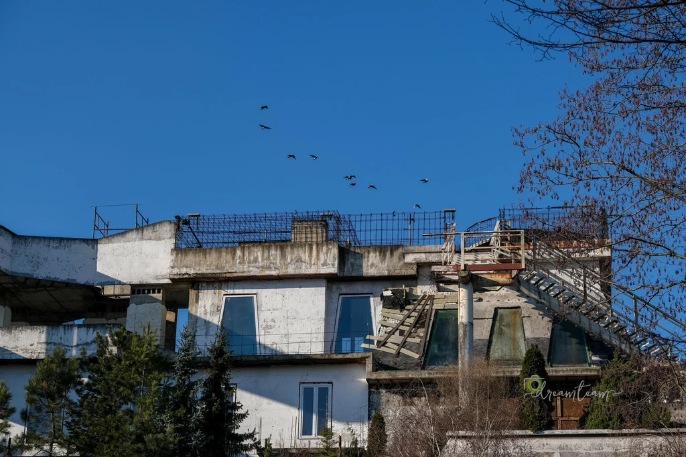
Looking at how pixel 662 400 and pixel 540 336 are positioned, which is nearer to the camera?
pixel 662 400

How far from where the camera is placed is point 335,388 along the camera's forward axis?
3231 centimetres

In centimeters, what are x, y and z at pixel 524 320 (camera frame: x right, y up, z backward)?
(551, -280, -3272)

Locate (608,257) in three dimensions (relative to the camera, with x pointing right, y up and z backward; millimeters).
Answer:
(6047, -663, -24484)

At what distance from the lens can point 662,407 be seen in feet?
74.4

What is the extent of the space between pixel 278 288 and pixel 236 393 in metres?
4.62

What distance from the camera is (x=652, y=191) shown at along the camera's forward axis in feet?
58.0

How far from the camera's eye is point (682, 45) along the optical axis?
15.9 metres

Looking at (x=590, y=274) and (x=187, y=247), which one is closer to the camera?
(x=590, y=274)

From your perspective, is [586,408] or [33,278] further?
[33,278]

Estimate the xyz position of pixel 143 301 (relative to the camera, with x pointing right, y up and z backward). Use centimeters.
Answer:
(-677, -249, -3644)

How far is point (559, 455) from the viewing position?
985 inches

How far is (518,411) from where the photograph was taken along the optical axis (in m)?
26.7

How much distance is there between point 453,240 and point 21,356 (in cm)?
1408

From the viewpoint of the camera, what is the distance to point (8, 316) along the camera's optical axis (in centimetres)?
3878

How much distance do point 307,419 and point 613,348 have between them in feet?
30.2

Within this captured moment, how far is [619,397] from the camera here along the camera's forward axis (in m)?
23.8

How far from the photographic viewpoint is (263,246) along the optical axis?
3588cm

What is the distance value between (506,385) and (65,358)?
12.4 meters

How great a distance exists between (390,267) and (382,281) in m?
0.56

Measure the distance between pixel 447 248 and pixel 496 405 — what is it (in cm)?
816

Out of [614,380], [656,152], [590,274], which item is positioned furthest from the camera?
[614,380]

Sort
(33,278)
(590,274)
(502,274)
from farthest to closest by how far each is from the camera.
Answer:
(33,278) > (502,274) > (590,274)
